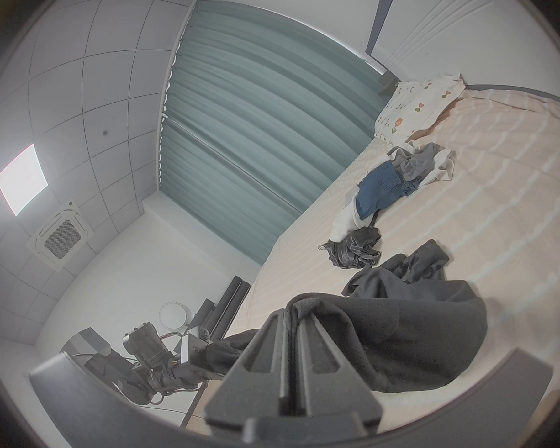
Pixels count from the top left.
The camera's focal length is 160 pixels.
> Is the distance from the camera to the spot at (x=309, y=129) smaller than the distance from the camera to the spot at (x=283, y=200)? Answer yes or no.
yes
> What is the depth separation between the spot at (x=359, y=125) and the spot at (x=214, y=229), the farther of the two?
around 1.80 m
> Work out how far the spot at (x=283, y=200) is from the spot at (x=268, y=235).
around 0.77 m
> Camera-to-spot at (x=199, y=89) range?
around 1.50 m
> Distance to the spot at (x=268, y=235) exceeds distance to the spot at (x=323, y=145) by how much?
around 1.11 m
